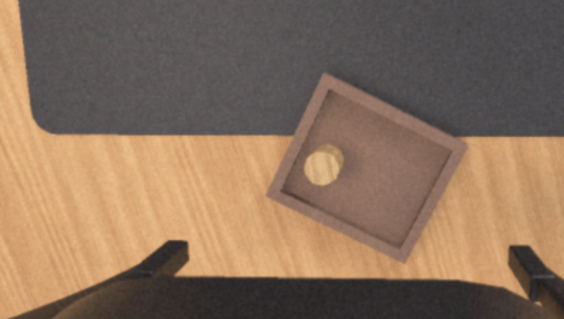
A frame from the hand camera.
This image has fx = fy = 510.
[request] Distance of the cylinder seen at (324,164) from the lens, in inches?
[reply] 10.8 inches
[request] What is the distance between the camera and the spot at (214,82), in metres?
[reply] 0.308 metres
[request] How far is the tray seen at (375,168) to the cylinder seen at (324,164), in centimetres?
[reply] 3.6 centimetres
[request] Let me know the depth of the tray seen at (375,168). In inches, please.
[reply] 11.5 inches
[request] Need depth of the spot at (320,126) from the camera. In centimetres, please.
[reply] 29.5 centimetres
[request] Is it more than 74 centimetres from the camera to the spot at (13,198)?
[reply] no
